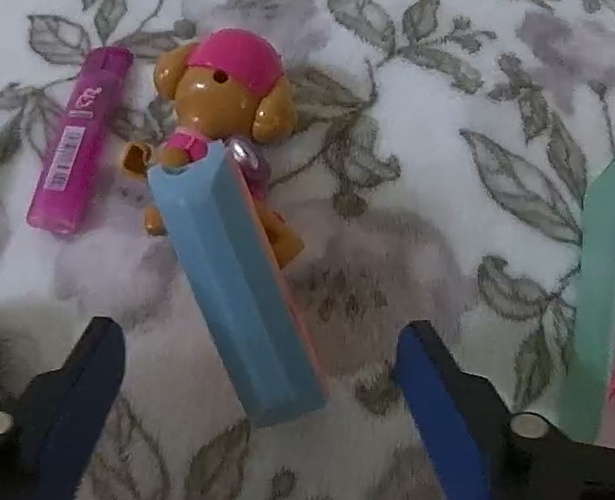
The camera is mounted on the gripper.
Need depth of the point at <455, 19> from the camera. In inches, please.
7.9
Need depth of the point at <567, 372> from the camera. In inches, please.
5.8
Need depth of the point at <108, 493> from the camera. In inches, please.
5.1
Need depth of the point at <304, 200> from the camera. In inches, please.
6.6
Need depth of the point at <490, 163> from the camera. In inches, please.
6.8
